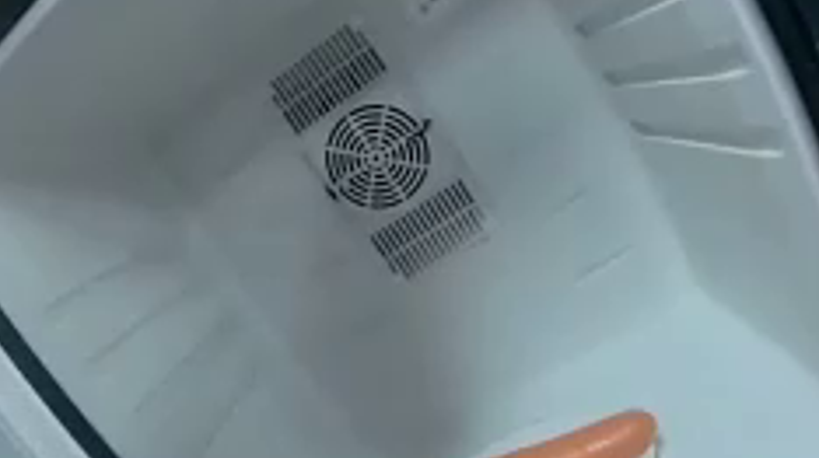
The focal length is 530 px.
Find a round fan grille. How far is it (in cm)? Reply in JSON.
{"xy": [376, 148], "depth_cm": 41.2}
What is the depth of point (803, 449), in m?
0.232
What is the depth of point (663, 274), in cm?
40.5
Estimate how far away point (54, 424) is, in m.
0.271
